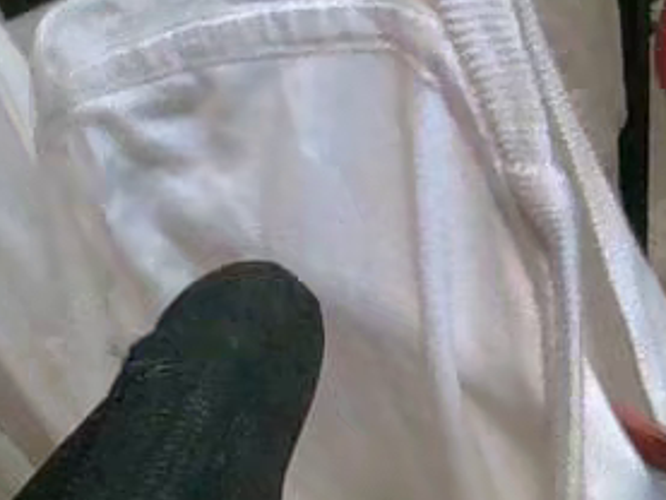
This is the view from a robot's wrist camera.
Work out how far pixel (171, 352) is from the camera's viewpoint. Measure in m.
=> 0.083
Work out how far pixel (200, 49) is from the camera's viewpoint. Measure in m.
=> 0.168
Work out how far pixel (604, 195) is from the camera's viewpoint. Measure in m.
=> 0.151
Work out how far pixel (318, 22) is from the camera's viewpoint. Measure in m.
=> 0.154
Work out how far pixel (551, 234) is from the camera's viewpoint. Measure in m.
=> 0.138
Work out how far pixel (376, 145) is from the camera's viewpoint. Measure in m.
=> 0.153
